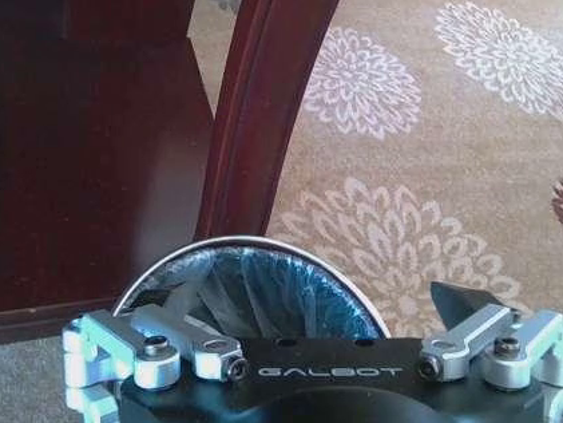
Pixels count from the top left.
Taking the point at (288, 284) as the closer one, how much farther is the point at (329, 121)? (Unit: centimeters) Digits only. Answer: 48.5
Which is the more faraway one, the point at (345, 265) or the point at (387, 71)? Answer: point at (387, 71)
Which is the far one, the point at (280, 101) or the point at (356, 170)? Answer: point at (356, 170)
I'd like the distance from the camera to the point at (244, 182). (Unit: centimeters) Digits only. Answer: 50.8
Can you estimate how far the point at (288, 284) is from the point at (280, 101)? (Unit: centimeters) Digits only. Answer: 15.4
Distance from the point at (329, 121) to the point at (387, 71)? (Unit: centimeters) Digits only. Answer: 23.1
